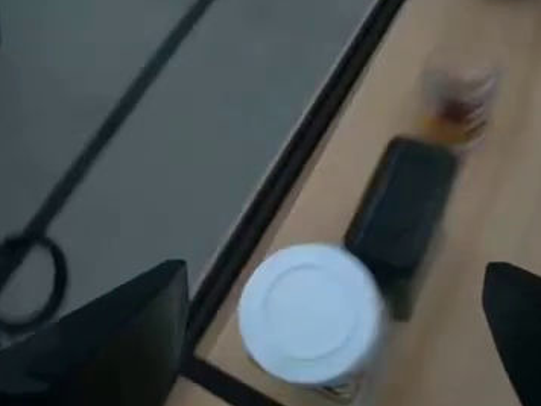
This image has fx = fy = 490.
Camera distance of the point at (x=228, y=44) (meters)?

Looks like 1.646 meters.

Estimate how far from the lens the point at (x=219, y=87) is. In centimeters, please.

Roughly 157.2 centimeters.

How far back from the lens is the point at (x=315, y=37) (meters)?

The camera is 1.568 meters from the point at (x=315, y=37).

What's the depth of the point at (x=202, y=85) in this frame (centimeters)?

It's about 159.3 centimeters away.

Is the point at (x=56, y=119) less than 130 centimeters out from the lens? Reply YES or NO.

NO

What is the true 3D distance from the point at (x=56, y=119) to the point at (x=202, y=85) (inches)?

Estimated: 20.4 inches.

